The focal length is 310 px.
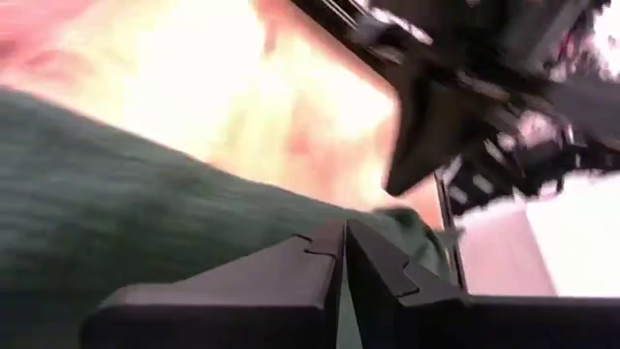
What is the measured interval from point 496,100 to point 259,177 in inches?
5.26

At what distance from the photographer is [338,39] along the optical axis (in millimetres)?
344

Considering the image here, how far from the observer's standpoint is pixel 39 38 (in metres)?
0.140

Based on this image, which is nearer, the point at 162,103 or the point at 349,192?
the point at 162,103

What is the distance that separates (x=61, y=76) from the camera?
139 mm

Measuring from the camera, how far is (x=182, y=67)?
18.6 cm

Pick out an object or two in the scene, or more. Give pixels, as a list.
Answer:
- green cloth (392,222)

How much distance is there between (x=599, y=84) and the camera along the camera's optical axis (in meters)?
0.116

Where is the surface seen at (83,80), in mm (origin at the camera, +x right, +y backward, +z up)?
(-106, -144, 45)

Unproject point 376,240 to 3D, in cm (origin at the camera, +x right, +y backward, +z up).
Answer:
(1.7, -8.5, -1.7)

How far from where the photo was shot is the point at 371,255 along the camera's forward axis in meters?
0.075

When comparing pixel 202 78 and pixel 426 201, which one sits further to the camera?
pixel 426 201

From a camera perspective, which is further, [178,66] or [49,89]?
[178,66]

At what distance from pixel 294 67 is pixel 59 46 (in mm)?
161

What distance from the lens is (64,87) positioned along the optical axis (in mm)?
137

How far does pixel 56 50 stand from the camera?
0.142m

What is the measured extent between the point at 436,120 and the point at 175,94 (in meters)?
0.147

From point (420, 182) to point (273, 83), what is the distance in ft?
0.422
